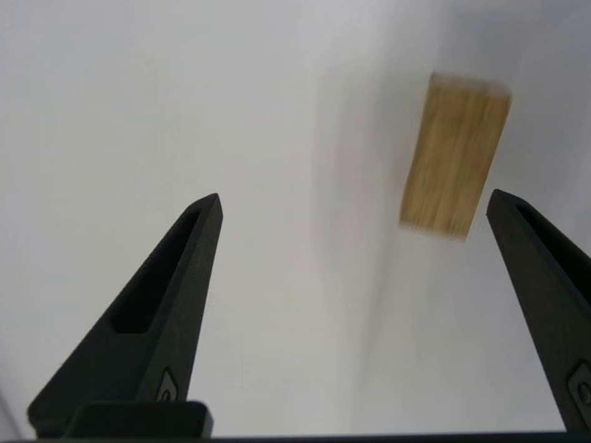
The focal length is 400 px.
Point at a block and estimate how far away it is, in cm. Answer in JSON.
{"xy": [455, 153], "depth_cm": 14.6}
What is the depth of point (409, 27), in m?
0.16
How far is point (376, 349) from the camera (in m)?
0.25
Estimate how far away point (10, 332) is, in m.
0.34
